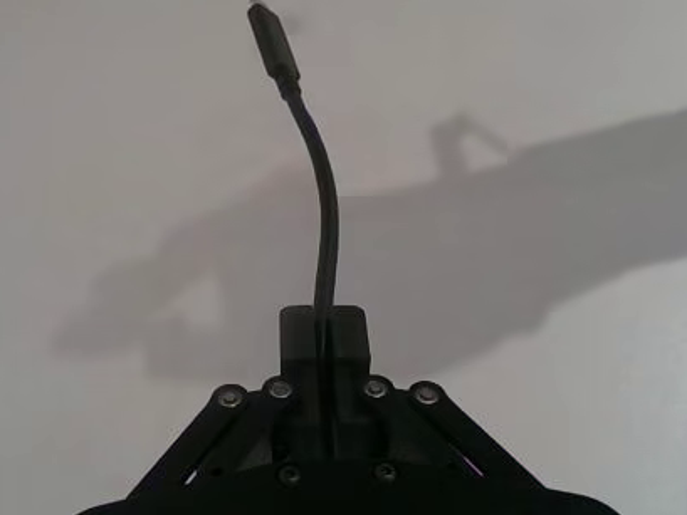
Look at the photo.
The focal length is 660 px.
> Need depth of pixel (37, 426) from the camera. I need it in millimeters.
262
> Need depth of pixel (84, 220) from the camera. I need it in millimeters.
322
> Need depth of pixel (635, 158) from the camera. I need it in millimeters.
270
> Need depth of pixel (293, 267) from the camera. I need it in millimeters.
285
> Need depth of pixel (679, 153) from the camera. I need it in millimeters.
268
